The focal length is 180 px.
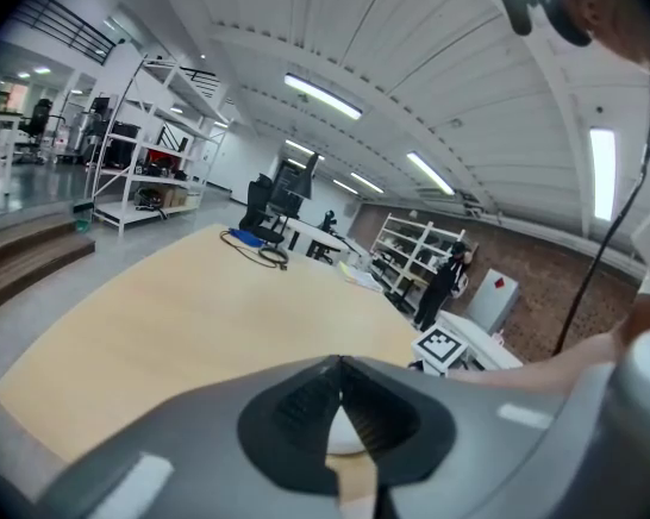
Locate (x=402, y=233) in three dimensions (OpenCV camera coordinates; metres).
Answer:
(1.762, -0.600, 3.875)

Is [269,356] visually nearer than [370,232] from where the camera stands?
Yes

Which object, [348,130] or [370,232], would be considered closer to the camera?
[348,130]

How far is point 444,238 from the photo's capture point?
3.008 m

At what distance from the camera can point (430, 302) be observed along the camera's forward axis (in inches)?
84.83

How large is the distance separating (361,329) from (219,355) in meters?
0.348

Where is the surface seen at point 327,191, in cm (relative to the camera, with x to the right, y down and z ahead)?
(6.7, -180.4, 461.4)

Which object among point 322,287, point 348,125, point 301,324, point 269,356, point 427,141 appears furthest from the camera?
point 348,125

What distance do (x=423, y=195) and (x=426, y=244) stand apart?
44.79 inches

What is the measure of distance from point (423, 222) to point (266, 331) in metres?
4.442

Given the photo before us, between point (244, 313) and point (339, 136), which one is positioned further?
point (339, 136)

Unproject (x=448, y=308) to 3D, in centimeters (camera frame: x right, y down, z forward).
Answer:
(214.0, 84.2, 267.0)

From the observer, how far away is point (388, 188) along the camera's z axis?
4300mm

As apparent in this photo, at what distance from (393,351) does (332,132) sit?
3.732 metres

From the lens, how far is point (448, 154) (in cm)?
189.5

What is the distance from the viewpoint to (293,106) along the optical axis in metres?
2.636

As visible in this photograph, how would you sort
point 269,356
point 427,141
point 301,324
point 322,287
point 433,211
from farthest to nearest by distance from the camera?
point 433,211 > point 427,141 > point 322,287 > point 301,324 > point 269,356

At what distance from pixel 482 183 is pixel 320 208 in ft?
11.914

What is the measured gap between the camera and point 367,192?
463.7cm

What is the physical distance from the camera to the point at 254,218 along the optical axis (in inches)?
77.46

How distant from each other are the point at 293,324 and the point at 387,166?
3816 mm

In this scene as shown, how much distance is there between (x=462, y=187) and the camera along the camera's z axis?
8.023 feet

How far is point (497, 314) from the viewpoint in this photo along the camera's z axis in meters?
1.579
